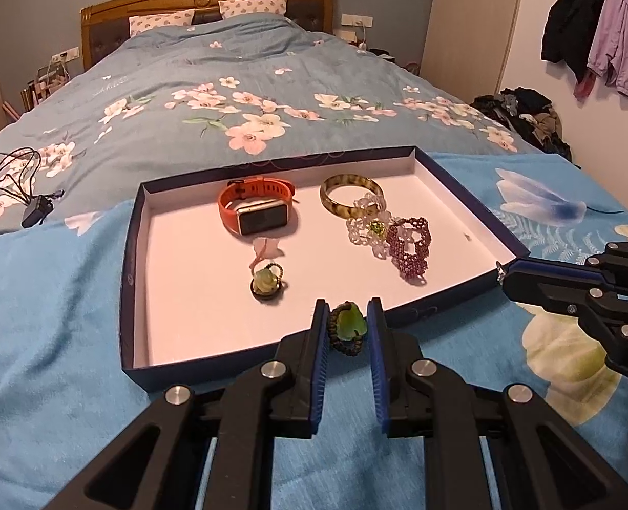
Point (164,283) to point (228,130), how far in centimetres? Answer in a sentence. The distance is about 36.8cm.
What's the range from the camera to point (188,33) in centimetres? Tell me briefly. 135.2cm, roughly.
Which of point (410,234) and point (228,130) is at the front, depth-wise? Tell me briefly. point (410,234)
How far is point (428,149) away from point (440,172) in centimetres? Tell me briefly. Somewhere around 30.0cm.
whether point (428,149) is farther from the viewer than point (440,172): Yep
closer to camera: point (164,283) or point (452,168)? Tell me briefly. Point (164,283).
